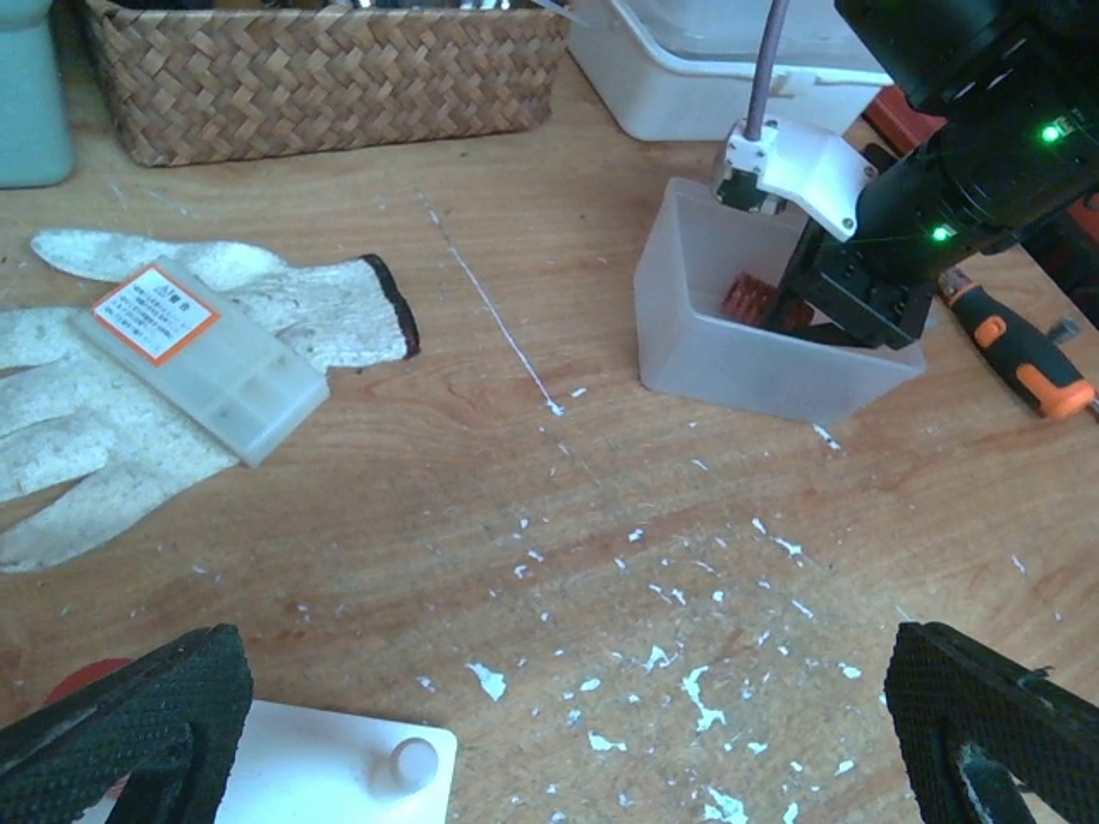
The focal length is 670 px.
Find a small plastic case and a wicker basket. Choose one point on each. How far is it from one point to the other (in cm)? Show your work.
Small plastic case: at (162, 325), depth: about 28.3 cm
Wicker basket: at (203, 86), depth: about 32.9 cm
Gap in the image plane: about 12.5 cm
Depth gap = 32.9 - 28.3 = 4.6 cm
Total distance = sqrt(gap in the image plane^2 + depth gap^2) = sqrt(12.5^2 + 4.6^2) = 13.3 cm
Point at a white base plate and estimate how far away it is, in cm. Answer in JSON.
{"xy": [303, 759], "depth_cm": 22.5}
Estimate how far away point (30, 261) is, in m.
0.306
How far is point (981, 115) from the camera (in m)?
0.269
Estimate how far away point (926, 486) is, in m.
0.413
